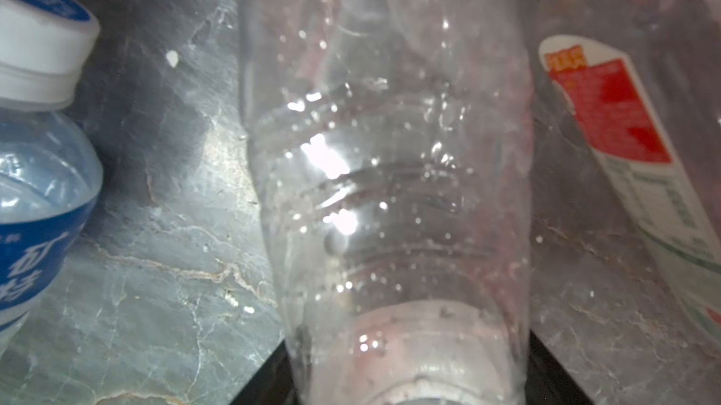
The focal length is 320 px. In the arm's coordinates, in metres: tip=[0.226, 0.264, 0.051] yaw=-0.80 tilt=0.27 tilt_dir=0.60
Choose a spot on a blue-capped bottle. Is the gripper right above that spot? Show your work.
Blue-capped bottle: pixel (30, 166)
Where the gripper would land: (397, 270)
Error right in the picture ≈ -0.094 m
Error up in the picture ≈ 0.052 m
Picture right, in the arm's axes = (cos(yaw), sin(yaw)) = (cos(-0.80), sin(-0.80)) = (0.697, -0.717)
Picture up, in the arm's axes = (-sin(yaw), cos(yaw)) = (0.717, 0.697)
Move = error right * picture right + error up * picture up = -0.094 * (0.697, -0.717) + 0.052 * (0.717, 0.697) = (-0.028, 0.104) m
New position = tip + move = (0.226, 0.264) + (-0.028, 0.104) = (0.198, 0.368) m
Distance to move = sqrt((-0.028)^2 + 0.104^2) = 0.108 m
Lined up (within 0.02 m)? 0.108 >= 0.02, so no
